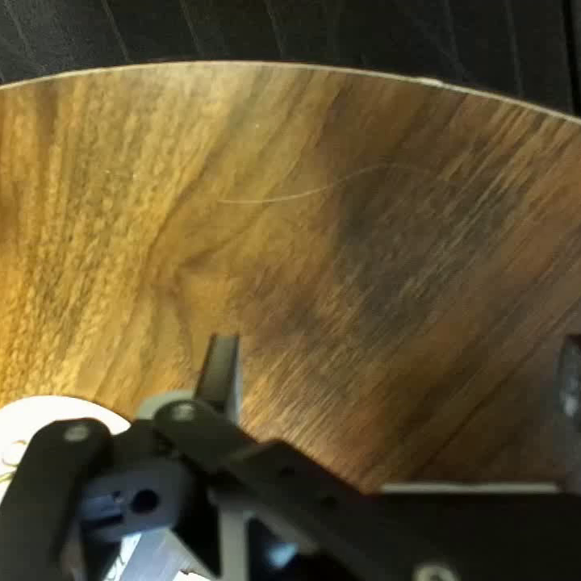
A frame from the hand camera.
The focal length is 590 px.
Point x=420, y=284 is 0 mm above the table.
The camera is 204 mm above the table.
